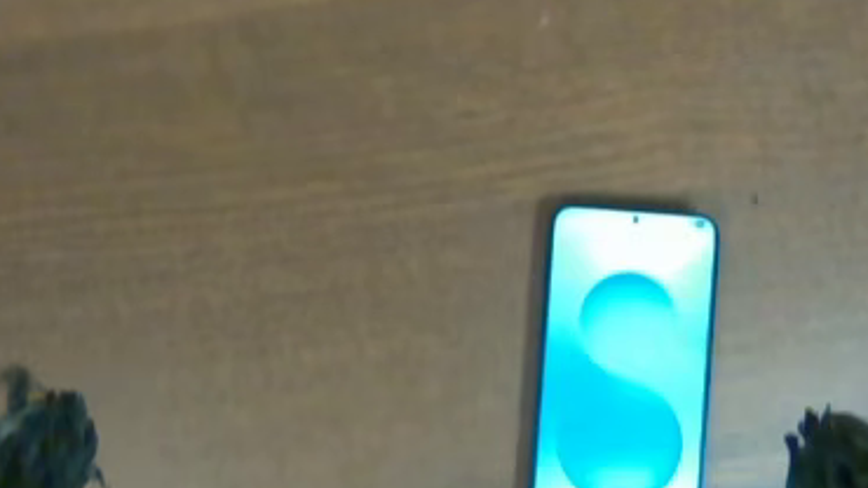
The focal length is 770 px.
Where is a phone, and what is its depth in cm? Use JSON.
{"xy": [632, 273], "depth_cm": 34.2}
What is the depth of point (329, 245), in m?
0.35
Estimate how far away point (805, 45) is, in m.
0.36
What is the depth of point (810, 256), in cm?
35.3
